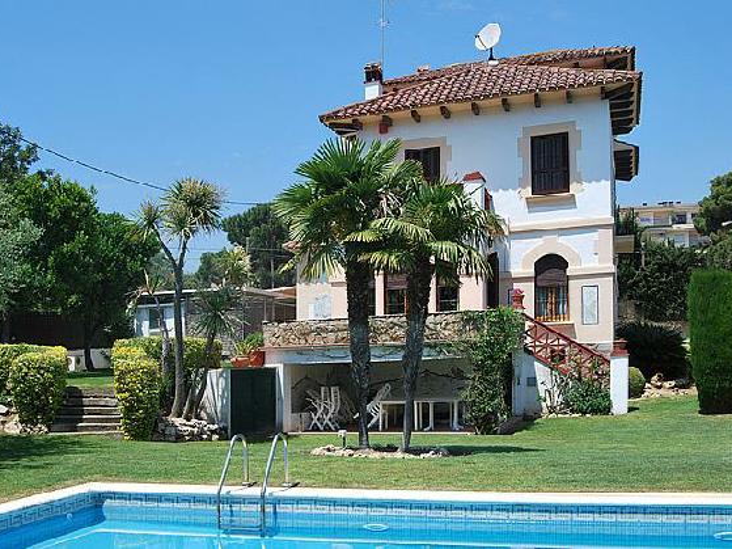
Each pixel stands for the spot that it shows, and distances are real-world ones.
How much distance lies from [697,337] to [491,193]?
8221mm

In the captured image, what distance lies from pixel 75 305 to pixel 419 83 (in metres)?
16.4

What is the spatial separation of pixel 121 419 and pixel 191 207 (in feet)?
17.0

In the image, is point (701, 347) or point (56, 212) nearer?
point (701, 347)

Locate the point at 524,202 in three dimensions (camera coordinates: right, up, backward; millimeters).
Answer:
(4794, 2179, -27277)

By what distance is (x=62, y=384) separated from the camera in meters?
21.3

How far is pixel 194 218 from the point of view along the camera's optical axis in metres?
20.7

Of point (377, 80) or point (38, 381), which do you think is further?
point (377, 80)

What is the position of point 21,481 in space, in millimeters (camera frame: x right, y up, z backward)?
(-5208, -3129, -13564)

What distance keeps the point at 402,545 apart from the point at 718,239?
58.6m

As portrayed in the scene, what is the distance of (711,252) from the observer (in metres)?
57.8

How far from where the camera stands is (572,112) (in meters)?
26.7

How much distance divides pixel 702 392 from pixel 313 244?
35.9 feet

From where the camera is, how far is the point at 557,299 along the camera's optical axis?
26.9 metres

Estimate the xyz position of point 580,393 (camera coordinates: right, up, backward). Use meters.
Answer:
(5.52, -3.06, -23.19)

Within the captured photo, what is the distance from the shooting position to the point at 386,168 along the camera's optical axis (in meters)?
16.5

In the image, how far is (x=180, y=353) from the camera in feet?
69.4

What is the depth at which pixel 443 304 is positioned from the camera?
26896 millimetres

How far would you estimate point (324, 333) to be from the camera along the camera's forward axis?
74.4 ft

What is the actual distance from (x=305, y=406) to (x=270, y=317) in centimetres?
2576

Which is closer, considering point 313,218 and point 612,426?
point 313,218

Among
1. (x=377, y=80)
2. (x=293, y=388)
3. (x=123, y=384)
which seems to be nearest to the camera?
(x=123, y=384)

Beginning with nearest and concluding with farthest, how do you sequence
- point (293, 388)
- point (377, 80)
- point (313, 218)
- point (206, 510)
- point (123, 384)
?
point (206, 510) < point (313, 218) < point (123, 384) < point (293, 388) < point (377, 80)
